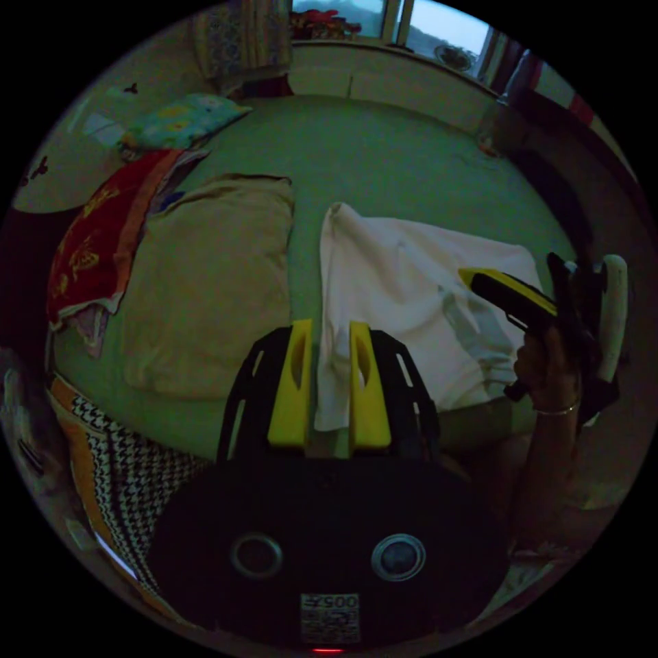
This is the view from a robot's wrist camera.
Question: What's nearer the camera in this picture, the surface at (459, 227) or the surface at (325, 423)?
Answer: That's the surface at (325, 423).

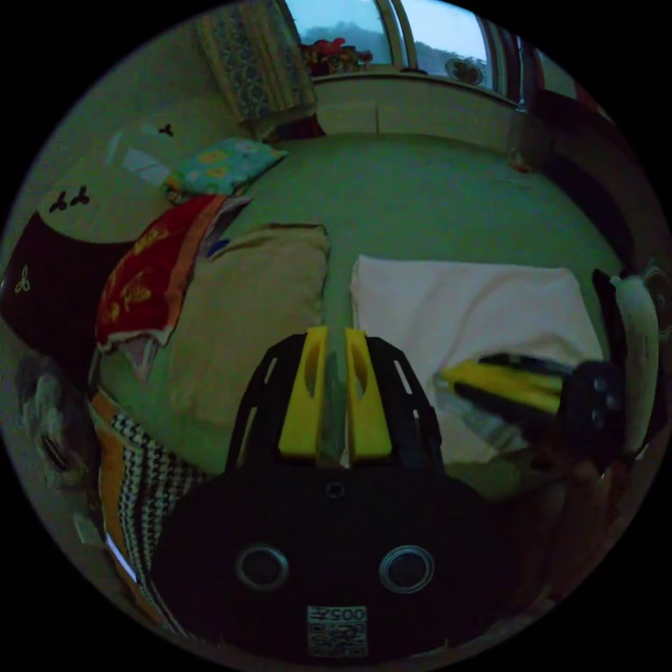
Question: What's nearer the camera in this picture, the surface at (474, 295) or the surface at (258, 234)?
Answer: That's the surface at (474, 295).

